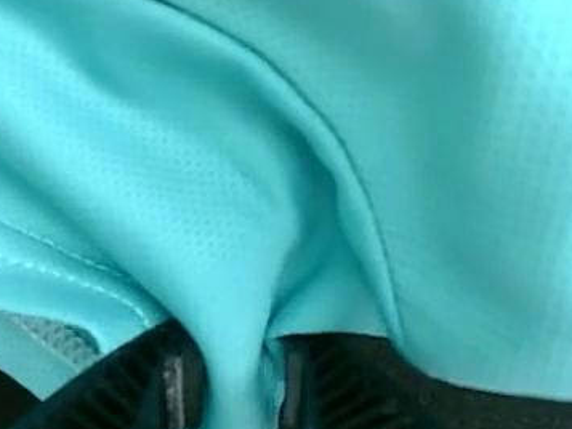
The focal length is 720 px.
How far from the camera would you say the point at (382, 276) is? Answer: 12.6 cm
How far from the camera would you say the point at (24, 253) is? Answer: 12.9 cm
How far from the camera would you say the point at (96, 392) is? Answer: 10.6 cm
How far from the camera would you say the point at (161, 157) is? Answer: 12.4 cm
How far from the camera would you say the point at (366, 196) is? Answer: 12.2 cm
